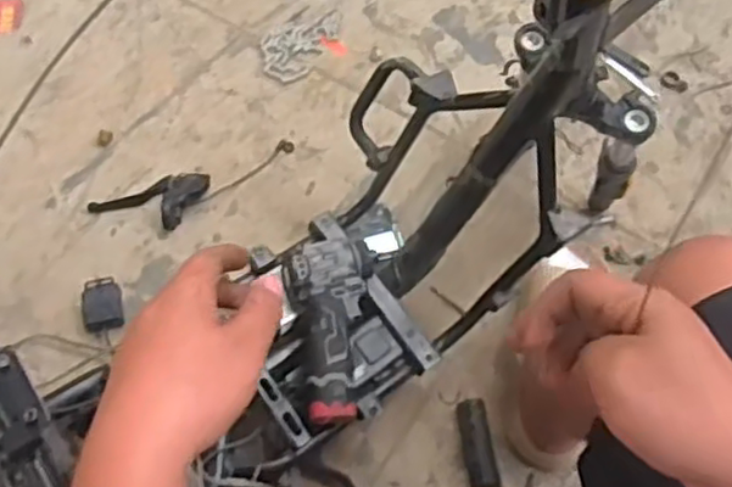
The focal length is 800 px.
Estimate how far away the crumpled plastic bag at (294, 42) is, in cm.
131.0
